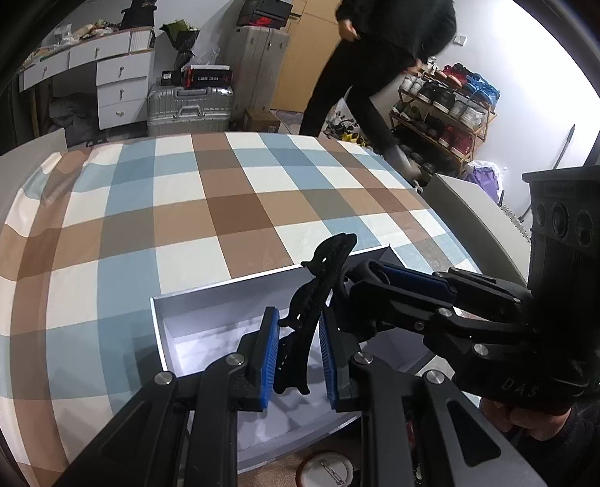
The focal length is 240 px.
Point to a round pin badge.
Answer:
[325,472]

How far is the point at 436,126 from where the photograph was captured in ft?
3.928

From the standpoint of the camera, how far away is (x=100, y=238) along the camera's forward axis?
0.179 m

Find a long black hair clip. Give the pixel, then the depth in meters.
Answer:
(317, 290), 0.113 meters

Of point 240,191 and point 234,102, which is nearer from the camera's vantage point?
point 240,191

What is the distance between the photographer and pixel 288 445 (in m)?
0.084

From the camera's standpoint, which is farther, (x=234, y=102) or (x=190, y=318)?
(x=234, y=102)

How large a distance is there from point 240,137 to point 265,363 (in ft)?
1.340

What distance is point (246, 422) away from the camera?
0.122m

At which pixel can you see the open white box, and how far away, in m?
(206, 305), 0.133 m

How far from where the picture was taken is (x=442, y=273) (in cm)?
13.4

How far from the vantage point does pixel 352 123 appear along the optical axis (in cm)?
186.0

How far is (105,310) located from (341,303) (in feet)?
0.603

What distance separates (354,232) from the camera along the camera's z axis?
294 mm

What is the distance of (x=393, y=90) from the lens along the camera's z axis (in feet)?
5.249

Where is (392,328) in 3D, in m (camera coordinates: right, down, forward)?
(0.054, 0.049, 0.124)

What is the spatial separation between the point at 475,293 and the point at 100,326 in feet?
0.900

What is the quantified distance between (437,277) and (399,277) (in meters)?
0.026

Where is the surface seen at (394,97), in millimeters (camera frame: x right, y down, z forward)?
(796, -1258, 1619)

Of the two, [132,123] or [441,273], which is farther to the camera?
[132,123]
